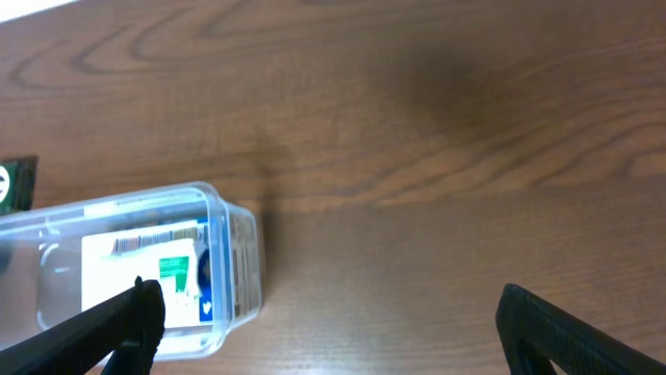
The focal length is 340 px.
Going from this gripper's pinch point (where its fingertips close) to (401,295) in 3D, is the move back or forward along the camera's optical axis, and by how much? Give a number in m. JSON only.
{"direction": "forward", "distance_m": 0.218}

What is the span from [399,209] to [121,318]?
10.86 inches

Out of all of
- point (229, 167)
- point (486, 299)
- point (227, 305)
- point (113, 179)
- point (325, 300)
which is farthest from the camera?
point (113, 179)

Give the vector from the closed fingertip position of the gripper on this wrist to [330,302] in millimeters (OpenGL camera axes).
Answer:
(1, -78, -232)

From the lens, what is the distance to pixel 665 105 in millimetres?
293

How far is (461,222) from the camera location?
31.3 cm

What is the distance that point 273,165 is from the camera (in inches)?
14.48

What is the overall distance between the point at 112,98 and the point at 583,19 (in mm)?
542

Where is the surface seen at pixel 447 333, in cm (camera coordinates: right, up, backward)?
(10.5, -13.1, -29.8)

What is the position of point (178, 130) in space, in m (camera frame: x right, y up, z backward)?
(-0.182, 0.066, -0.404)

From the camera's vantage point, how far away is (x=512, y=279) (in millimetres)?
295

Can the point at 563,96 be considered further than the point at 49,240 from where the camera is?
No

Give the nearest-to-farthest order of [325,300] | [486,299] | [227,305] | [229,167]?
[227,305] < [486,299] < [325,300] < [229,167]

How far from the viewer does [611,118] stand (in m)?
0.300

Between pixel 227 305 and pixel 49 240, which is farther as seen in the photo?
pixel 49 240

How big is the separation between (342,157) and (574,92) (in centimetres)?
22.6

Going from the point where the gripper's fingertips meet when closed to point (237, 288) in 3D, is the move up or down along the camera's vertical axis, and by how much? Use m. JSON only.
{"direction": "down", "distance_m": 0.052}

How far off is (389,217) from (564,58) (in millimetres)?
225

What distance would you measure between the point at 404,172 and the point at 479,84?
0.375 feet

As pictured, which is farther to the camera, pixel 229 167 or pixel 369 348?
pixel 229 167

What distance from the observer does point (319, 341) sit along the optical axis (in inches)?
12.68

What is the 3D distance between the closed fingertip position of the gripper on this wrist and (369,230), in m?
0.240

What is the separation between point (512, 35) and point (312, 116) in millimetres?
217

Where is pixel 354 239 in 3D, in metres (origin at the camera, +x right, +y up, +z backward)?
(0.024, -0.052, -0.333)

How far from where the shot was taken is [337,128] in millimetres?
359

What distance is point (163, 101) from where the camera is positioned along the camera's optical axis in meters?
0.417

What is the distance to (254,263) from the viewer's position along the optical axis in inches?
13.05
